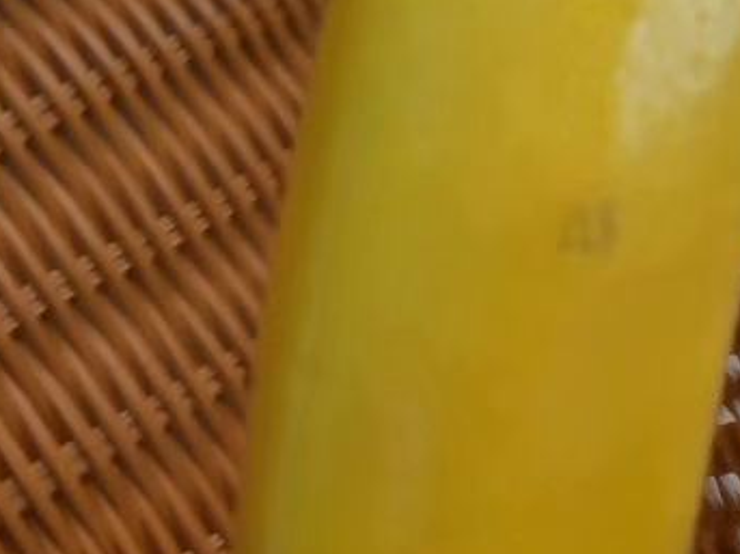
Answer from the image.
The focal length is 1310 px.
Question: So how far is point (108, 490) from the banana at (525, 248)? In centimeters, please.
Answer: 15.1 centimeters.

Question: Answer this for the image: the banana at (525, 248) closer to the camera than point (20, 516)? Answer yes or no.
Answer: Yes.

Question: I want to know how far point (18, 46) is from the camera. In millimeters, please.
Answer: 221 millimeters.

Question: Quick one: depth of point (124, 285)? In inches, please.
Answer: 8.8 inches.

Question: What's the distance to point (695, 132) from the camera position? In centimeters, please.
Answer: 8.4 centimeters.

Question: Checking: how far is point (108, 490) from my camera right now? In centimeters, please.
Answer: 21.8 centimeters.

